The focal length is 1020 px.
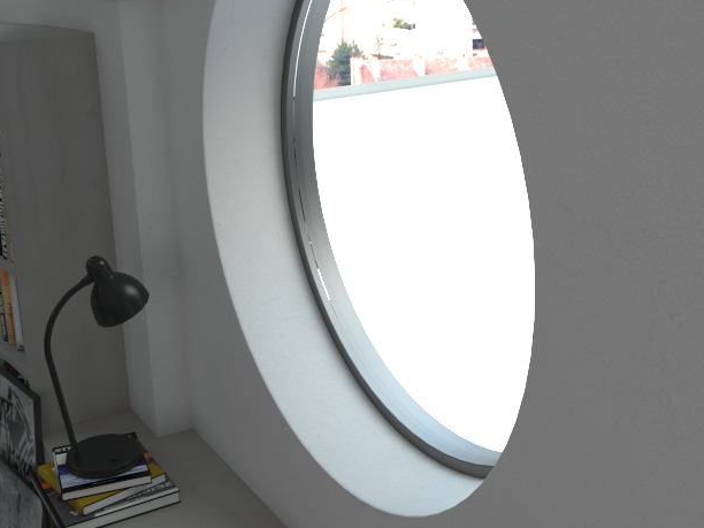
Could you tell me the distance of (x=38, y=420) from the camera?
348 cm

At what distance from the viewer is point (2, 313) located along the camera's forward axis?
376 cm

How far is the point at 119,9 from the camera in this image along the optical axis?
9.96 ft

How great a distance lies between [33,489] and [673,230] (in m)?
2.65

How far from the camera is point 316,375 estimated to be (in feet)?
9.85

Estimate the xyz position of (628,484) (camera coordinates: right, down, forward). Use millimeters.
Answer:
(449, 358, 1713)

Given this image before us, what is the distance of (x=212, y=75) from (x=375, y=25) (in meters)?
26.8

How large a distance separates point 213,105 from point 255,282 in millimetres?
549

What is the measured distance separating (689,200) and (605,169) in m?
0.16

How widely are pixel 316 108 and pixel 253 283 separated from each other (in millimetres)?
17054

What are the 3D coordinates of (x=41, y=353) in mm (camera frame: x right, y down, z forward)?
(-1068, 309, 3489)

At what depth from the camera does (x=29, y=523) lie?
353 centimetres

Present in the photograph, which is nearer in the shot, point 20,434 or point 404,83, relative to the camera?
point 20,434

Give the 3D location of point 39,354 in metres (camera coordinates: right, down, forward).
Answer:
(-1.07, 0.31, 3.48)

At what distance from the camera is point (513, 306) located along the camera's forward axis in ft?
64.9

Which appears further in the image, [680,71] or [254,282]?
[254,282]

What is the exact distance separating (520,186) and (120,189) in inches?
725

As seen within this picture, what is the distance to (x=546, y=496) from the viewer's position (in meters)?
1.91

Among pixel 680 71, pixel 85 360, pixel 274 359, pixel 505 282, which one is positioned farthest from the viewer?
pixel 505 282

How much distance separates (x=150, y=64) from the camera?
123 inches

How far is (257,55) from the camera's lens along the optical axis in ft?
9.70

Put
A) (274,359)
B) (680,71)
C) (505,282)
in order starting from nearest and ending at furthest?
(680,71) < (274,359) < (505,282)

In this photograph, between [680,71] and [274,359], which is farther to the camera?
[274,359]
